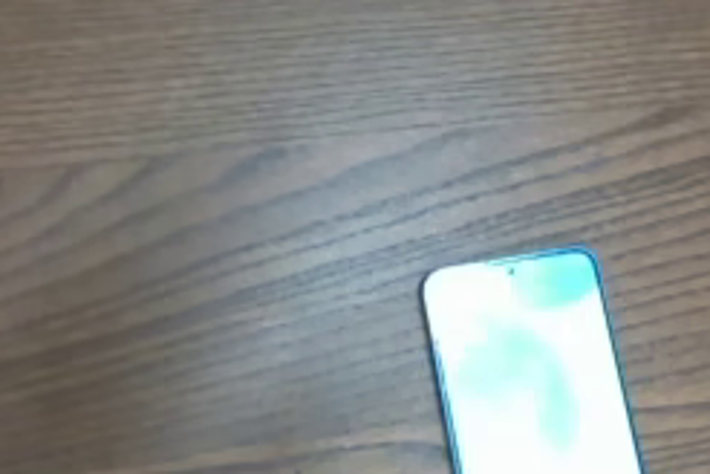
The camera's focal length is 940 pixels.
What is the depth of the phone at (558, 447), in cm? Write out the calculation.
True size ≈ 7.4 cm
Edges: (453, 468), (632, 434)
Size in pixels = √((632 − 453)² + (468 − 434)²) = 182 px
Depth = focal length × true size ÷ size in pixels = 940 × 7.4 ÷ 182 = 38.2 cm
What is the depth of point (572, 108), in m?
0.421
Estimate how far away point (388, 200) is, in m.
0.399
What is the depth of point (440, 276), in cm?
38.6
